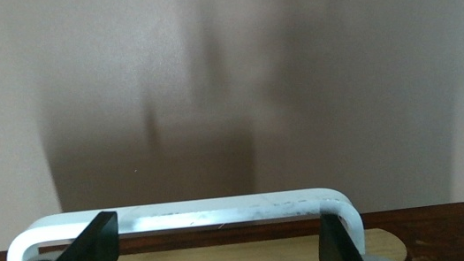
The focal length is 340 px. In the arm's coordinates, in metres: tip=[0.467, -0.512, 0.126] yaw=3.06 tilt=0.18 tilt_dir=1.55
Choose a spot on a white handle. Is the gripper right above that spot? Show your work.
White handle: at (58, 227)
Where the gripper would land: (219, 221)
Offset right in the image ~ -0.074 m
Offset up in the image ~ 0.003 m
Image right, in the arm's axes = (cos(yaw), sin(yaw)) = (cos(3.06), sin(3.06)) = (-0.997, 0.082)
Image up, in the arm's axes = (-sin(yaw), cos(yaw)) = (-0.082, -0.997)
Move = offset right * image right + offset up * image up = -0.074 * (-0.997, 0.082) + 0.003 * (-0.082, -0.997) = (0.074, -0.009) m
Target = tip + move = (0.467, -0.512) + (0.074, -0.009) = (0.541, -0.521) m
Distance to move = sqrt(0.074**2 + (-0.009)**2) = 0.075 m
Lined up (within 0.02 m)? 0.075 >= 0.02, so no
